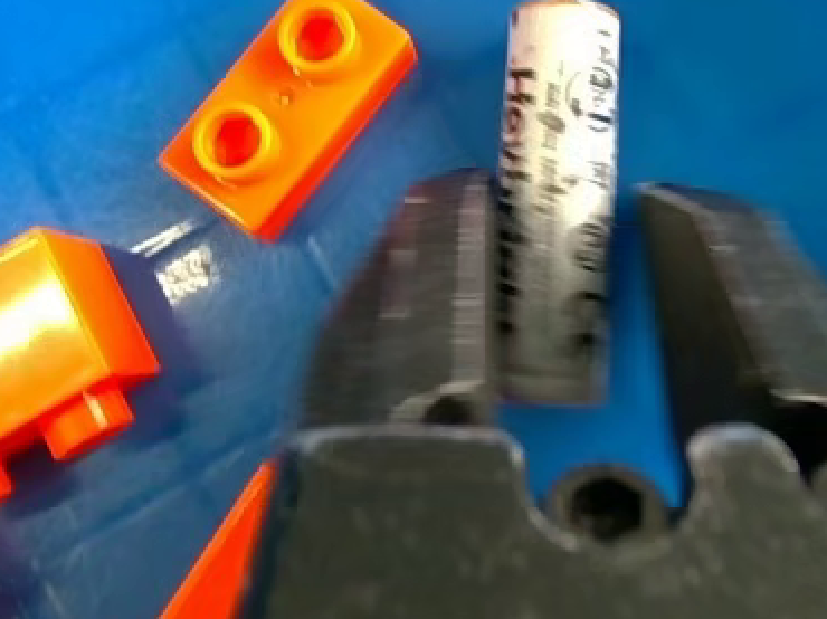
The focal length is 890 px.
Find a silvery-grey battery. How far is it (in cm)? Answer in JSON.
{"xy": [564, 41], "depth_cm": 10.5}
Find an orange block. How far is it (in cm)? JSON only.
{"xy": [284, 112], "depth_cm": 10.6}
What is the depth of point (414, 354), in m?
0.069
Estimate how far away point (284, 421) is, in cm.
10.6
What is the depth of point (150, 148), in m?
0.114
